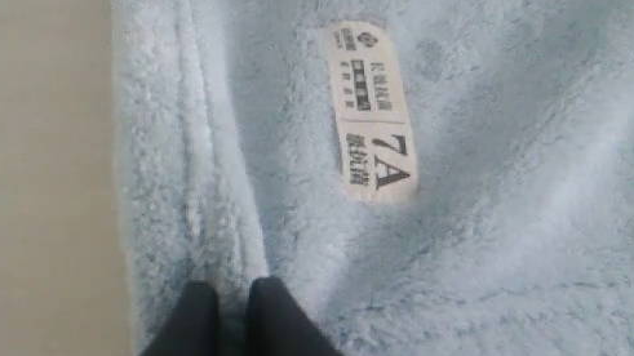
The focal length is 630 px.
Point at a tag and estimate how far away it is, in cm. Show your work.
Location: (371, 111)
Edge pixels: (334, 117), (406, 105)
Size in pixels = √((406 - 334)² + (117 - 105)²) = 73 px
Physical size ≈ 2.3 cm
Depth = focal length × physical size / size in pixels = 630 × 2.3 / 73 = 19.8 cm
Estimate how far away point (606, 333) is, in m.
0.163
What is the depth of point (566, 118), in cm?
18.0
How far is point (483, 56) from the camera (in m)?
0.195
